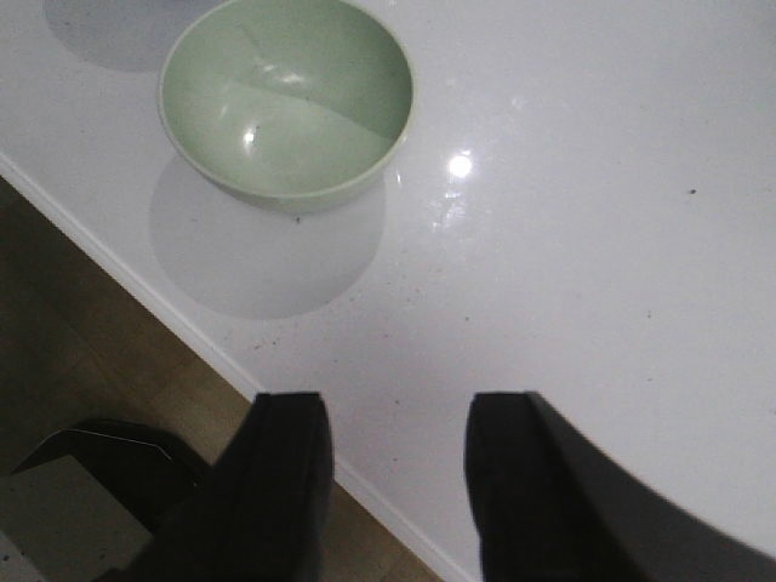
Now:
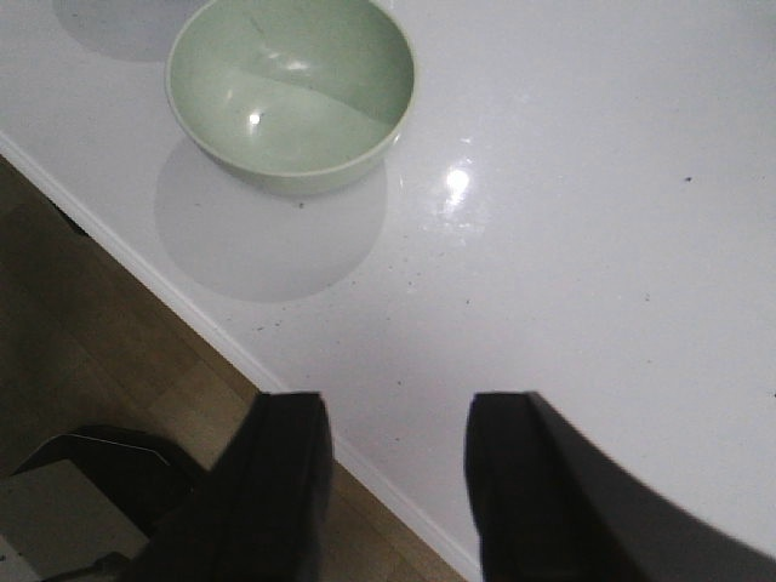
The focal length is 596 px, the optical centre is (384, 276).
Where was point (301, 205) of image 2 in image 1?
[298, 220]
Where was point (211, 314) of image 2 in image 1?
[208, 333]
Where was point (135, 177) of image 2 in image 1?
[130, 192]
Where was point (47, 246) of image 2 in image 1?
[47, 240]
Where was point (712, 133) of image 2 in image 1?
[716, 143]
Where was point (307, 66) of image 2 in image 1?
[304, 77]
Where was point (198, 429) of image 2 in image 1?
[199, 423]
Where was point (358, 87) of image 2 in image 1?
[356, 99]
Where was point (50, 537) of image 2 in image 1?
[53, 536]
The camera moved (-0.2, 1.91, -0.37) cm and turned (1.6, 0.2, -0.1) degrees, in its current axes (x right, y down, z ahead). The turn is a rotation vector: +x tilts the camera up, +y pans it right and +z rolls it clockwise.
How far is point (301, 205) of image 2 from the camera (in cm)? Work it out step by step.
In image 1: (298, 220)
Lens distortion: small
Without the rotation = (298, 220) rotated by (-1.6, -0.2, 0.1) degrees = (296, 237)
Disparity in y = 237 - 205 = 32 px
Pixels from centre = 237 - 276 = -39 px
Depth = (focal length × move down - pixels from centre × move ahead) / disparity = (596 × 1.91 - (-39) × (-0.37)) / 32 = (1138.36 - 14.43) / 32 = 1123.93 / 32 = 35.1 cm
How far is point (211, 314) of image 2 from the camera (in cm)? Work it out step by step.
In image 1: (208, 333)
Lens distortion: small
Without the rotation = (208, 333) rotated by (-1.6, -0.2, 0.1) degrees = (205, 350)
Disparity in y = 350 - 314 = 36 px
Pixels from centre = 350 - 276 = 74 px
Depth = (focal length × move down - pixels from centre × move ahead) / disparity = (596 × 1.91 - 74 × (-0.37)) / 36 = (1138.36 - (-27.38)) / 36 = 1165.74 / 36 = 32.4 cm
